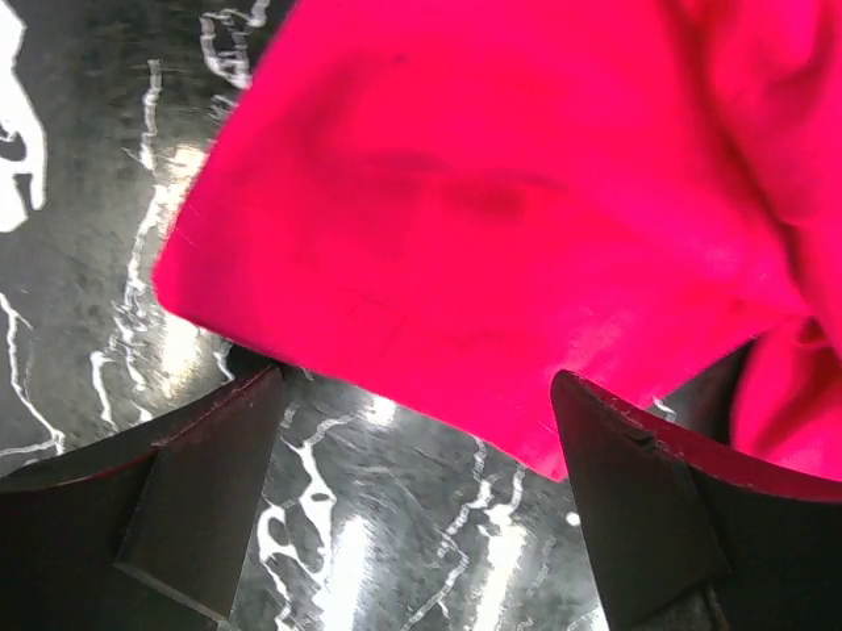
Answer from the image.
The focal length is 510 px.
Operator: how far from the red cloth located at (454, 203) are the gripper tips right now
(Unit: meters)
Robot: 0.053
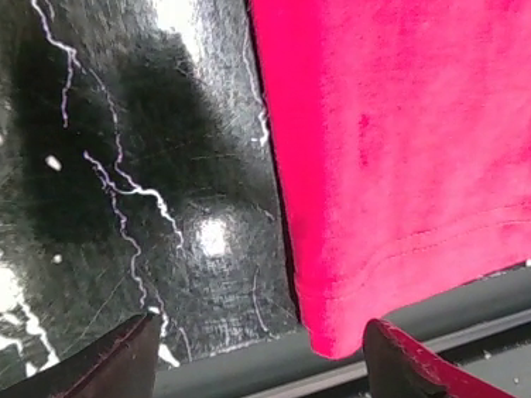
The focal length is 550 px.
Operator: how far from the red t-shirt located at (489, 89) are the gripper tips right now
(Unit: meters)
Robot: 0.113
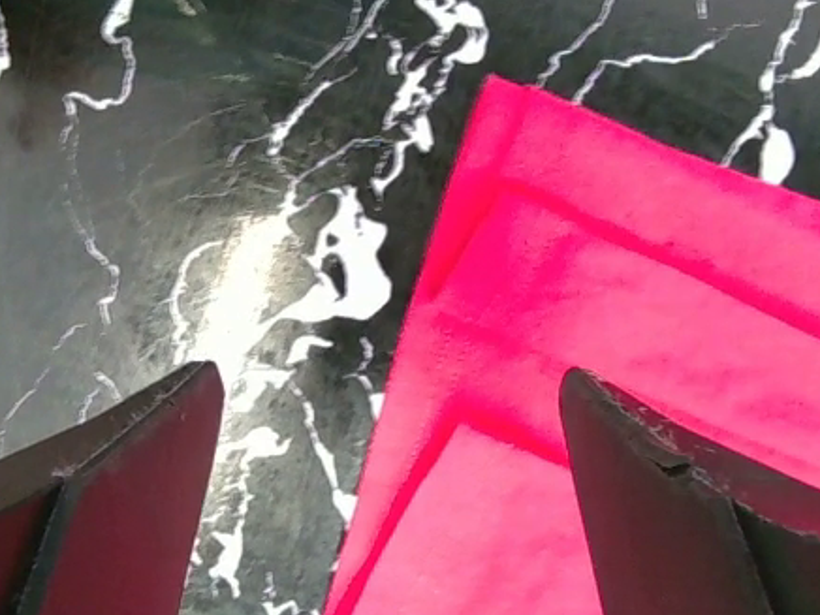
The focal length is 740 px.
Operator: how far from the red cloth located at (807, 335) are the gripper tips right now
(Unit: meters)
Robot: 0.145
